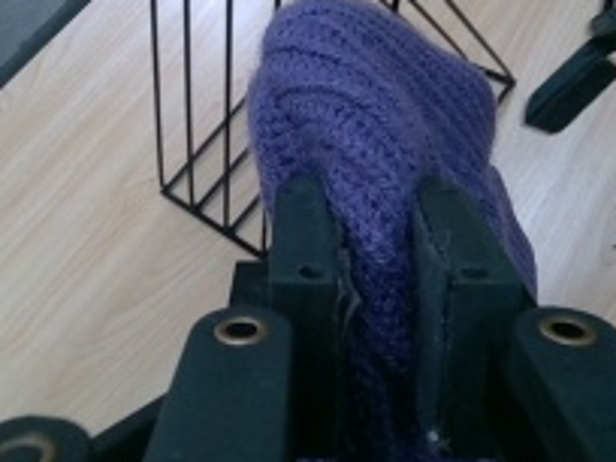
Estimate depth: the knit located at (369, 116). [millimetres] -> 109 millimetres.
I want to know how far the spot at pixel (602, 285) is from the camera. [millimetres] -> 358 millimetres.
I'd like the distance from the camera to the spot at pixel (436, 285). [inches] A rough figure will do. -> 3 inches.
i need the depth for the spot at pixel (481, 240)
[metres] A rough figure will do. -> 0.09 metres.
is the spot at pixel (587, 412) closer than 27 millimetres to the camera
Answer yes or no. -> No.
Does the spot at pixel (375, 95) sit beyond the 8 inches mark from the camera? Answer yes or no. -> No.
